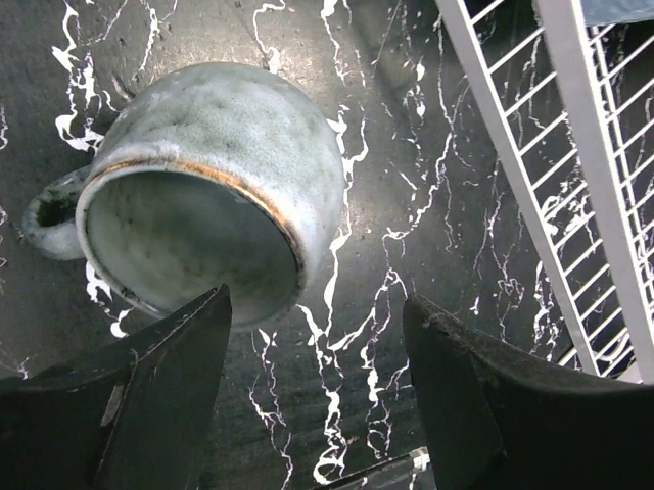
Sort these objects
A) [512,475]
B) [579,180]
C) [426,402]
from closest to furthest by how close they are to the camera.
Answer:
[512,475] < [426,402] < [579,180]

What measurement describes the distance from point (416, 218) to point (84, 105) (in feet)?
0.66

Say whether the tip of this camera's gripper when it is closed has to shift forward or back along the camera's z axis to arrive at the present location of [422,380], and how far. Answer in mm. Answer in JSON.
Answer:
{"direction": "back", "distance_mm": 33}

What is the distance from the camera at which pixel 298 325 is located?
0.860ft

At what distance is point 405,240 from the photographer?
27.3 cm

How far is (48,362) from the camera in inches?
8.28

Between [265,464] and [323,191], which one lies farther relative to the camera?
[265,464]

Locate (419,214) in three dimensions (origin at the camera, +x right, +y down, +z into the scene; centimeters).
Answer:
(6.8, -2.2, 27.1)

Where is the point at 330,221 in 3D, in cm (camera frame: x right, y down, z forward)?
(0.4, -0.9, 14.2)

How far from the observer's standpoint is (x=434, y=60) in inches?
9.50

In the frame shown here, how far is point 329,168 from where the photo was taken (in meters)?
0.14

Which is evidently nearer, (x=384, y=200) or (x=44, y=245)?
(x=44, y=245)

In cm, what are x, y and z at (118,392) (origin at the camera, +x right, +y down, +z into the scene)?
(-3.5, 2.5, 6.8)

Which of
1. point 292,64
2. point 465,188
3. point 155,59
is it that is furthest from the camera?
point 465,188

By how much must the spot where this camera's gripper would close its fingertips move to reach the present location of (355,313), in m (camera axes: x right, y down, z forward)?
(0.026, 0.027, 0.127)

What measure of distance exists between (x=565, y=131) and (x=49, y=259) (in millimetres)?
348

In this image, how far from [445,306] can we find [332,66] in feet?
0.63

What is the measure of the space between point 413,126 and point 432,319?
0.17 metres

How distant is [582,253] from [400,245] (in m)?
0.19

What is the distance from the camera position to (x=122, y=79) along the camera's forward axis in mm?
184

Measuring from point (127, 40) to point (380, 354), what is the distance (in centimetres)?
24.8

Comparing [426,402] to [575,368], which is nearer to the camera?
[426,402]

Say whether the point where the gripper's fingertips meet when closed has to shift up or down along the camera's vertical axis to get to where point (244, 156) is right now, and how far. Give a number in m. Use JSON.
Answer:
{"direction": "up", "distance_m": 0.045}

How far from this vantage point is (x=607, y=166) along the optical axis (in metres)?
0.17

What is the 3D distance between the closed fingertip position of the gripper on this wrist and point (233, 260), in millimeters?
43

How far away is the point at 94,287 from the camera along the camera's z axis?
0.21 metres

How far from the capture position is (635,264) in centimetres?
19.3
